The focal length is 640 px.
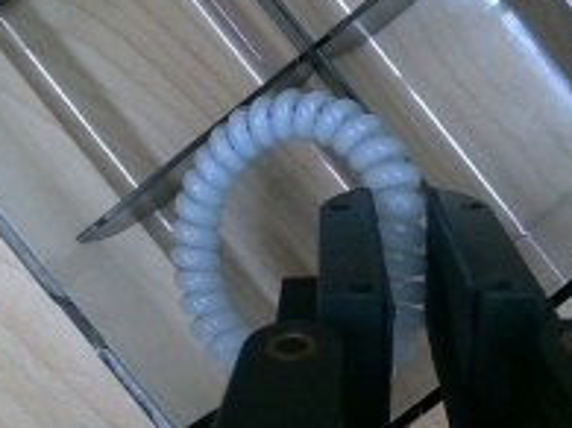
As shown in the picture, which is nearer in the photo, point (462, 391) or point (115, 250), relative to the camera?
point (462, 391)

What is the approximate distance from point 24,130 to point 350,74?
0.077 meters

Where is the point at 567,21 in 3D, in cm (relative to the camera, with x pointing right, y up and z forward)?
(6.6, 4.5, 14.2)

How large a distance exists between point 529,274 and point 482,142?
76 millimetres

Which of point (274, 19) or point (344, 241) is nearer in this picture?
point (344, 241)

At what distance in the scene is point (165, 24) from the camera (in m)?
0.150

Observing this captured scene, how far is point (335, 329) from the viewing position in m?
0.074

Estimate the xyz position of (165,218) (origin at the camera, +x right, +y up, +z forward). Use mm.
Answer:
(-28, -1, 152)

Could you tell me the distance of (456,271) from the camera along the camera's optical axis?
80 mm

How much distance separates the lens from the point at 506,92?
0.472 feet

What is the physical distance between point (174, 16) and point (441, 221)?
9.0 centimetres

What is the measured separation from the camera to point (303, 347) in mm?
72

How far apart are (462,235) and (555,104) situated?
7.6 cm

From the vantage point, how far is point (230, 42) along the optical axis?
0.488ft

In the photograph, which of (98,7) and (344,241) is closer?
(344,241)

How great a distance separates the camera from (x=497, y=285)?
0.073 meters

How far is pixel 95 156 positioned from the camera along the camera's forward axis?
0.153 metres

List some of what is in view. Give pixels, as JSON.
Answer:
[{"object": "hair tie", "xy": [230, 177]}]
